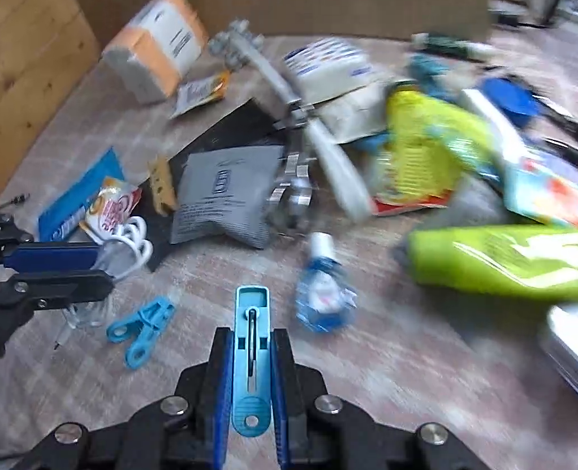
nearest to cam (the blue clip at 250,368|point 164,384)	blue clip at 250,368
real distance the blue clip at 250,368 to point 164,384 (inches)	5
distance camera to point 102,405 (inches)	8
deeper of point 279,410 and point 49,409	point 49,409
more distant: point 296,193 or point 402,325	point 296,193
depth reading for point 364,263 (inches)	8
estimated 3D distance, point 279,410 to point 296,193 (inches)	6
